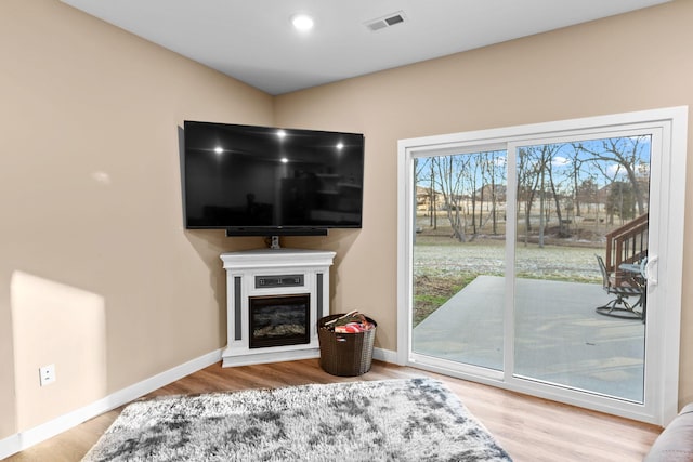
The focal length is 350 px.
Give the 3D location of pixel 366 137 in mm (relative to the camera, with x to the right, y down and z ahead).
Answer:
(186, -863, 3287)

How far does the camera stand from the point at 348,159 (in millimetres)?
3244

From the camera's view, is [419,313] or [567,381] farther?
[419,313]

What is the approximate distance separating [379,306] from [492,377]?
1077 mm

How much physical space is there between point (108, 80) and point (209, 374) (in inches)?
92.8

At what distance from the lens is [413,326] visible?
3246 millimetres

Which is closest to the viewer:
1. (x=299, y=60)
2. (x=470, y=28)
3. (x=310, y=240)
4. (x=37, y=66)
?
(x=37, y=66)

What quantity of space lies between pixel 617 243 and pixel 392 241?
1628mm

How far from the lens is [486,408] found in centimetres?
245

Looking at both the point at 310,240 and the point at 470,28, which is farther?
the point at 310,240

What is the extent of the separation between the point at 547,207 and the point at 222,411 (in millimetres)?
2709

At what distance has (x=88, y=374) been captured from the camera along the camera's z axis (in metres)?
2.34

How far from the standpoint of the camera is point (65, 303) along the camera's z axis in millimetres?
2230

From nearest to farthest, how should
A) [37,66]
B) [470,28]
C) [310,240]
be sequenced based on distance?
[37,66], [470,28], [310,240]

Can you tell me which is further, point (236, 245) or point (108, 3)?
point (236, 245)

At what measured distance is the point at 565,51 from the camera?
8.00 feet

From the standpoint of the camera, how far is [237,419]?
228cm

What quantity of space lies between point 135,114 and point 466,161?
258 centimetres

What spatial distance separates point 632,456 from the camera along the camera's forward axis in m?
1.95

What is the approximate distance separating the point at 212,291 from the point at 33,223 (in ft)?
4.77

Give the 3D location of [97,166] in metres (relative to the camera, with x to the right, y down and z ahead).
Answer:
(-1.66, -0.43, 2.37)

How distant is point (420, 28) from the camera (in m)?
2.47

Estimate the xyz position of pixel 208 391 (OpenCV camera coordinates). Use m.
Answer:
(-1.05, 1.22, 2.71)
